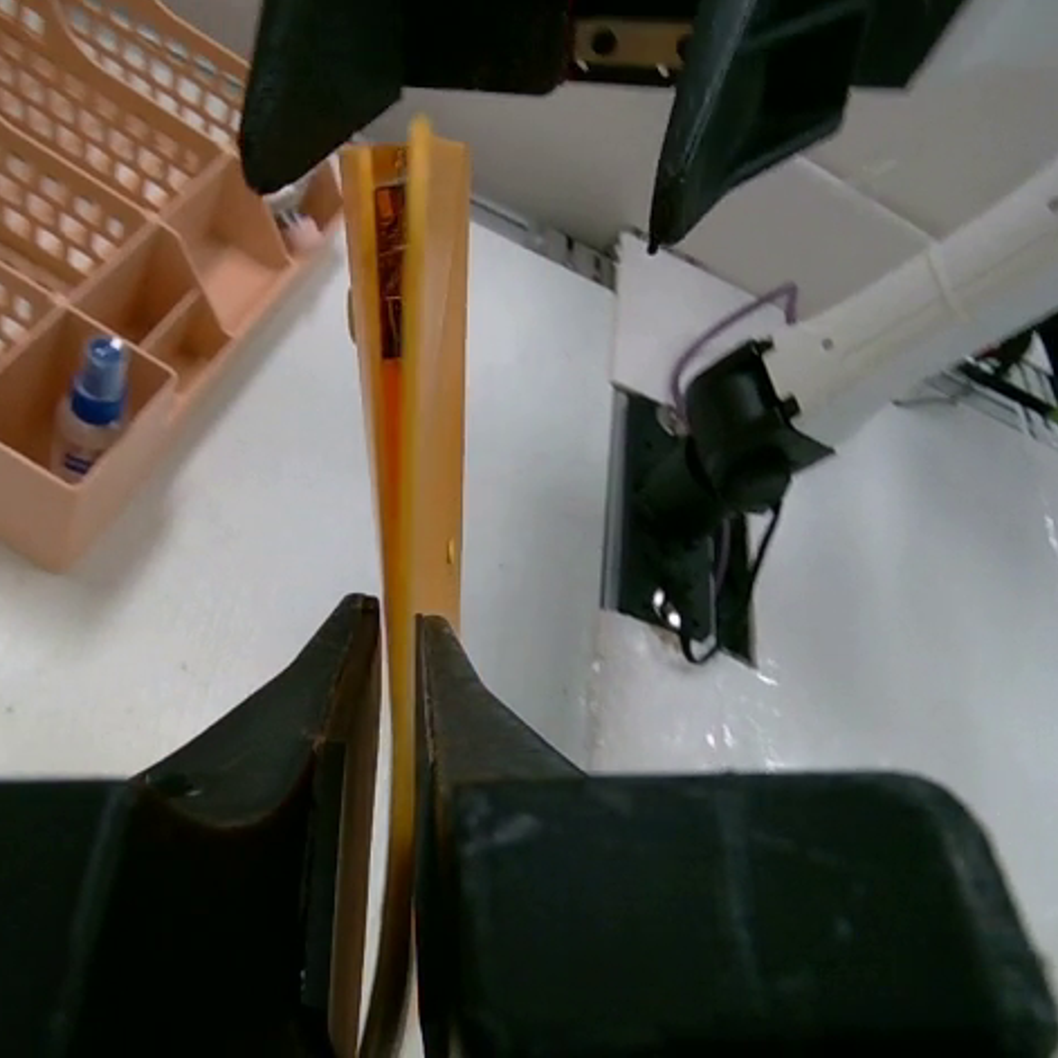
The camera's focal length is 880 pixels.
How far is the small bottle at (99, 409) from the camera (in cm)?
36.6
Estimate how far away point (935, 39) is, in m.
0.271
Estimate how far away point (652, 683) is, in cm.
56.3
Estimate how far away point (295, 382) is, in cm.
56.2
